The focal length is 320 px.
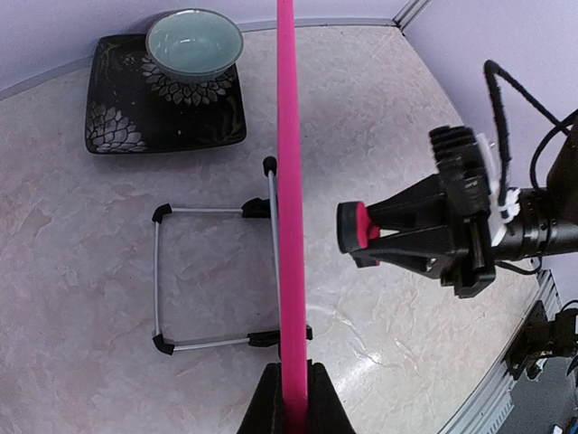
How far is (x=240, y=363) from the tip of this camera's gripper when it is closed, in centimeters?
25.2

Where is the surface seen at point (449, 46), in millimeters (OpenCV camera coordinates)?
(381, -408, 622)

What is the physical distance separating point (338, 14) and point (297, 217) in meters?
0.65

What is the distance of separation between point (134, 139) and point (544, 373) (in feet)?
2.93

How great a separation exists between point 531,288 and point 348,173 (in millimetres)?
516

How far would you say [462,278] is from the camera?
0.674ft

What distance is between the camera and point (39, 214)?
0.913 ft

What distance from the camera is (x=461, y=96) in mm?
655

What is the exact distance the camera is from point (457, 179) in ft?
0.50

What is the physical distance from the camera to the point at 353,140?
46.6 centimetres

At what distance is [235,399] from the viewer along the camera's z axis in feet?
0.99

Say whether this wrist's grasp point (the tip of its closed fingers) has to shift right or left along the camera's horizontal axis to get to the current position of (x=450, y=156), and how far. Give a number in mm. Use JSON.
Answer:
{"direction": "right", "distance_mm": 81}

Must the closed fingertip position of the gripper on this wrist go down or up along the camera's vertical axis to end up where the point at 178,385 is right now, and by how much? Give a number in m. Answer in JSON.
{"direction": "down", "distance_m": 0.123}

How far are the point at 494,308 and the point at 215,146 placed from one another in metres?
0.54

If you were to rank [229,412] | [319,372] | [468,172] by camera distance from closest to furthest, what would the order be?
[319,372] < [468,172] < [229,412]

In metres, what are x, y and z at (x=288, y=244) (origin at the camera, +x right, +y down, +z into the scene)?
(0.000, 0.007, 0.083)

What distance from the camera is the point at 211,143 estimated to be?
1.168 feet

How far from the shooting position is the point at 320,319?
14.33 inches

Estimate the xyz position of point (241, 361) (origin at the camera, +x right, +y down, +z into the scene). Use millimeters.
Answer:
(-52, 154, 318)

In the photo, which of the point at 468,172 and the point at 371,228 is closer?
the point at 468,172

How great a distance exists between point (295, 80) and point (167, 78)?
1.125 feet

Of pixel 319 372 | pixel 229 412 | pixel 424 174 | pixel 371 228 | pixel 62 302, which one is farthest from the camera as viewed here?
pixel 424 174

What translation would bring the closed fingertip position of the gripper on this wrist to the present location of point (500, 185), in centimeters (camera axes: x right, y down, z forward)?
(11.5, -6.8, 5.5)

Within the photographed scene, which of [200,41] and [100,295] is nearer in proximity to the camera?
[100,295]

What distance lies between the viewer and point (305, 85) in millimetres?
466

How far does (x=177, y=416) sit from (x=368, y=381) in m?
0.23

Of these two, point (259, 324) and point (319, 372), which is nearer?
point (319, 372)
